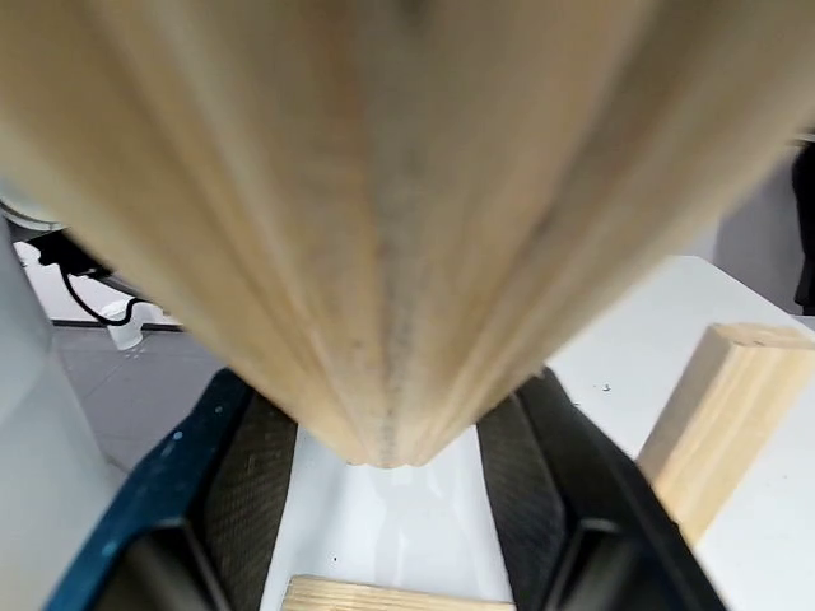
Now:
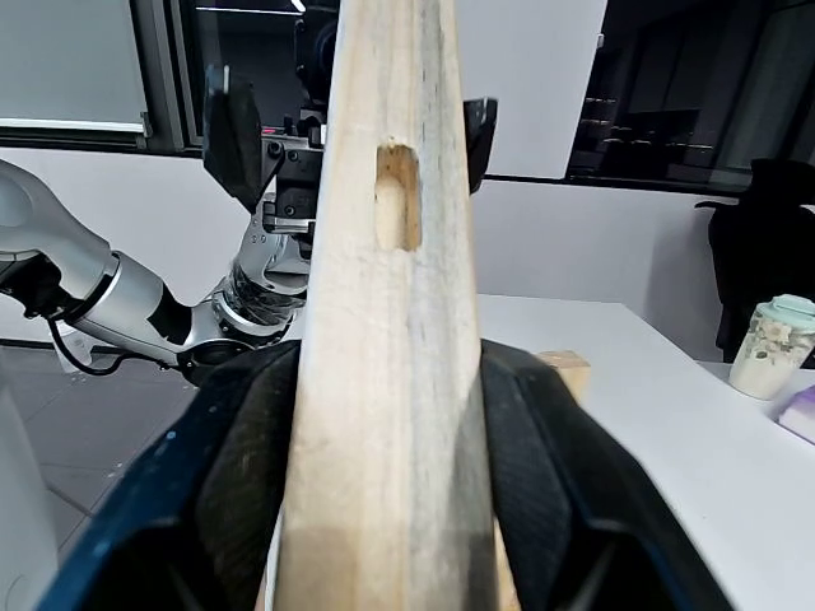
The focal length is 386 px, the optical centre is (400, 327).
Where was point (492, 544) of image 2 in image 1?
on the gripper
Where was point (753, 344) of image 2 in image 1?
out of view
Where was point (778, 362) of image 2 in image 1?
out of view
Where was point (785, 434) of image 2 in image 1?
out of view
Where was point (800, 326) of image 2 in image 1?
out of view
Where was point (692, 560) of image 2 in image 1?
on the gripper
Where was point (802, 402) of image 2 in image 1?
out of view
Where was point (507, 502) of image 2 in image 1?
on the gripper
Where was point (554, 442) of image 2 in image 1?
on the gripper
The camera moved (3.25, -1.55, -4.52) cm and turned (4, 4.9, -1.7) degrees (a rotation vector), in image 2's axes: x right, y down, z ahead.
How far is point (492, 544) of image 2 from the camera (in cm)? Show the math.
In image 1: it moves with the camera, so can't triangulate
Estimated depth ≈ 7.2 cm
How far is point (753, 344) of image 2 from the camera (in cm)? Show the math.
In image 1: out of view, so can't triangulate
Estimated depth ≈ 58.0 cm
